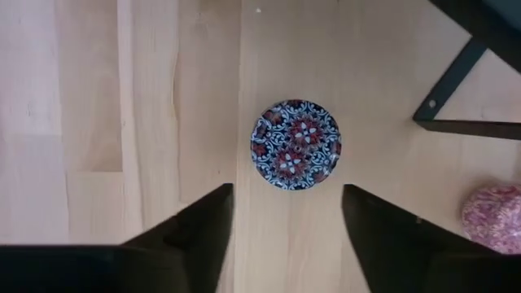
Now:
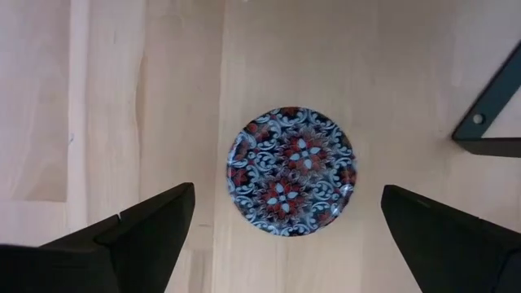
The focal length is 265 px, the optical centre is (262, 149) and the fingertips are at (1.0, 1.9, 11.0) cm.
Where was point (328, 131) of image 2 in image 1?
[321, 116]
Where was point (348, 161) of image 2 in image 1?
[335, 137]
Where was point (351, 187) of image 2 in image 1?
[337, 155]
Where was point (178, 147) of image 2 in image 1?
[208, 129]
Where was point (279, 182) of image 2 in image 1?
[288, 153]
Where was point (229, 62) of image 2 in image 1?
[245, 62]
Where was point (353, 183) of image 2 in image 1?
[339, 152]
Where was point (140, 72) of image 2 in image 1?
[176, 72]
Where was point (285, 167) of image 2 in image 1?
[291, 142]
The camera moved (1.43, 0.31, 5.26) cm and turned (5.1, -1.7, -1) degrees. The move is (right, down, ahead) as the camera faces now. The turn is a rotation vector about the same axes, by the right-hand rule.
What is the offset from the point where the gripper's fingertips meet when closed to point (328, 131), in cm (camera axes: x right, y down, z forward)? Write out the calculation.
Same point in image 1: (321, 116)
Lens distortion: small
Without the rotation = (321, 116) rotated by (-5.1, 1.7, 1) degrees = (329, 141)
Parallax in y = 141 − 131 = 10 px
Pixels from centre = 141 − 149 = -8 px
Depth = (focal length × move down − pixels from centre × move ahead) / parallax = (265 × 0.31 − (-8) × 5.26) / 10 = (82.15 − (-42.08)) / 10 = 124.23 / 10 = 12.4 cm
Right of the camera = (x − centre x) × depth / focal length = (328 − 262) × 12.4 / 265 = 3.1 cm
Down from the camera = (y − centre y) × depth / focal length = (131 − 149) × 12.4 / 265 = -0.8 cm
From the fingertips = (right, down, depth) − fingertips = (3.1, -0.8, 12.4) − (1.0, 1.9, 11.0) = (2.1, -2.7, 1.4) cm
Between the fingers? no
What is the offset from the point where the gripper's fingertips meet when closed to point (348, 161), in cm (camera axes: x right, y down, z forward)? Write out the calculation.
Same point in image 1: (335, 137)
Lens distortion: small
Without the rotation = (335, 137) rotated by (-5.1, 1.7, 1) degrees = (344, 162)
Parallax in x = 344 − 348 = -4 px, too small to triangulate
Depth by eye ≈ 12.2 cm
Right of the camera = (x − centre x) × depth / focal length = (348 − 262) × 12.2 / 265 = 4.0 cm
Down from the camera = (y − centre y) × depth / focal length = (161 − 149) × 12.2 / 265 = 0.6 cm
From the fingertips = (right, down, depth) − fingertips = (4.0, 0.6, 12.2) − (1.0, 1.9, 11.0) = (3.0, -1.3, 1.2) cm
Between the fingers? no
